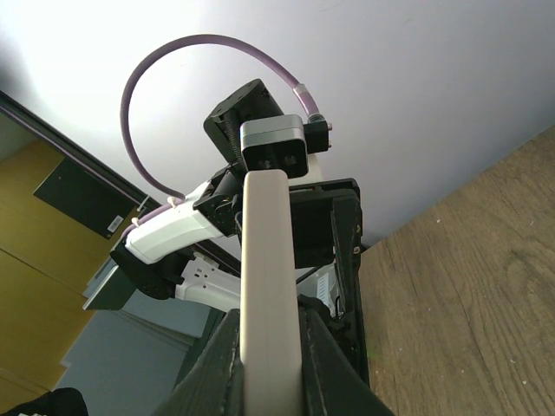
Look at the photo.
Operator: Depth-wise, which is further back, pixel (270, 155) or pixel (187, 89)?
Robot: Pixel (187, 89) is further away.
Operator: Depth-wise, which is further back, pixel (48, 185) or pixel (287, 167)?
Robot: Pixel (48, 185) is further away.
Operator: Depth-wise, which is further back, pixel (42, 229) or pixel (514, 187)?
Robot: Pixel (42, 229) is further away.
